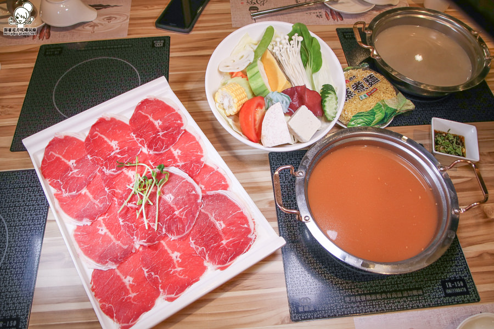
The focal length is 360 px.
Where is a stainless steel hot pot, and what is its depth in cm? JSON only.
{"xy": [405, 153], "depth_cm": 51.3}
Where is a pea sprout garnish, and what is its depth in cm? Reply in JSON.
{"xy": [145, 188], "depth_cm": 53.0}
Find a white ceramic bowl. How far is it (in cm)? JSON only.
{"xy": [257, 35], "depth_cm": 60.7}
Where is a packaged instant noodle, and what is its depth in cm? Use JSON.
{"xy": [370, 98], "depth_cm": 60.4}
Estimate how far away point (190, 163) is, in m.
0.55
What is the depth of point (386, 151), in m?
0.53
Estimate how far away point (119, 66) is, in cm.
66.8
